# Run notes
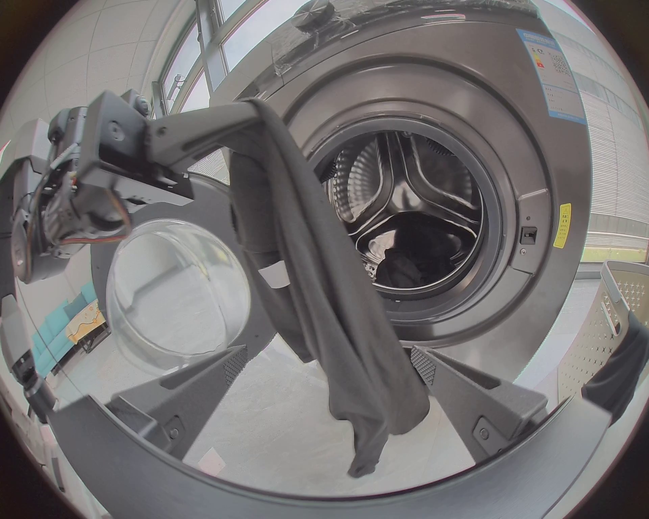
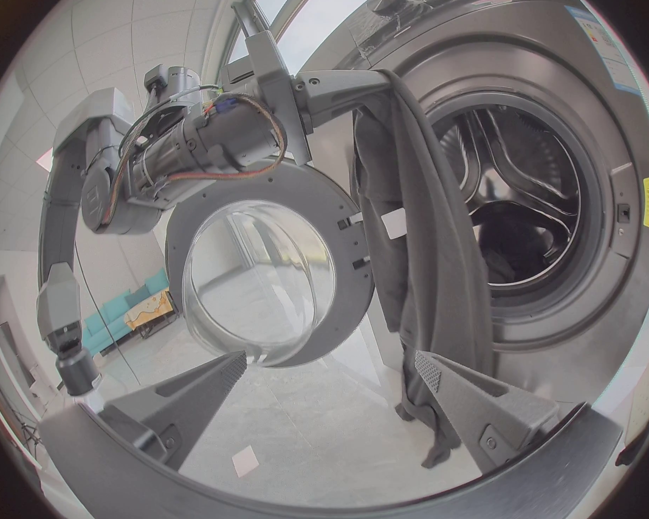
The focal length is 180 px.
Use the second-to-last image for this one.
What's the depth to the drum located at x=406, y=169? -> roughly 394 millimeters
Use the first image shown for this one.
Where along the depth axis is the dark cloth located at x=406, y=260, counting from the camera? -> roughly 447 millimeters
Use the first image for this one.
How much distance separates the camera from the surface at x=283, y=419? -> roughly 407 millimeters
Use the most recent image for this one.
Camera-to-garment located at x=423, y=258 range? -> roughly 133 millimeters
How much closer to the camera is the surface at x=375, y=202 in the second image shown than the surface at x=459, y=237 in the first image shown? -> 274 millimeters
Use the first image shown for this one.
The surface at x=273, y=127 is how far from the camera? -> roughly 84 millimeters
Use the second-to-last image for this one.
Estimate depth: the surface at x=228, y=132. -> roughly 79 millimeters
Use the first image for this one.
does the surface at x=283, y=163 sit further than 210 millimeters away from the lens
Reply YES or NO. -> NO
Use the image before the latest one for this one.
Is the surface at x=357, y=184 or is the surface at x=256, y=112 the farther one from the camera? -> the surface at x=357, y=184
